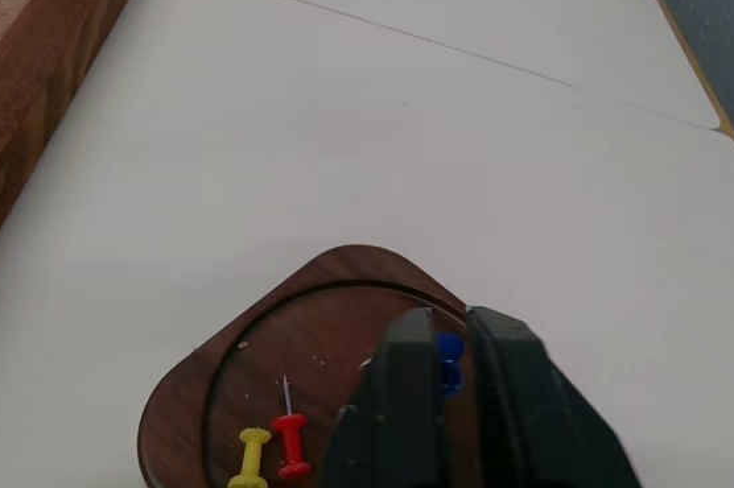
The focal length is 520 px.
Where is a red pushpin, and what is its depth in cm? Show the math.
Pixel: (291, 441)
Edge pixels: (286, 376), (294, 477)
Apparent span = sqrt((294 - 286)^2 + (477 - 376)^2) = 101 px
True span: about 2.4 cm
Distance = focal length * true span / apparent span = 520 * 2.4 / 101 = 12.4 cm
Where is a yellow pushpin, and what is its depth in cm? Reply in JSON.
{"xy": [250, 457], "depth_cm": 11.4}
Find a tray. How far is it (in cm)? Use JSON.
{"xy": [192, 424], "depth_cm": 11.5}
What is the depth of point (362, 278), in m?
0.151
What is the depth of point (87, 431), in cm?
11.9
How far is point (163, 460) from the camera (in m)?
0.109
